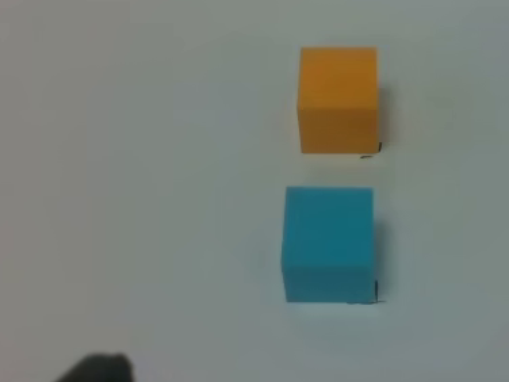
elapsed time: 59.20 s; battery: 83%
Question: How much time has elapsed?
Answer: 59.20 s

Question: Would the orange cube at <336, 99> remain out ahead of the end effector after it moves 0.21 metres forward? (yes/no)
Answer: Yes.

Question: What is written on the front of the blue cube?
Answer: Nothing, it's plain.

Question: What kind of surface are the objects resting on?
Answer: They are on a smooth, plain, pale grey surface.

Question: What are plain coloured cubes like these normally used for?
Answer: Stacking, building or sorting.

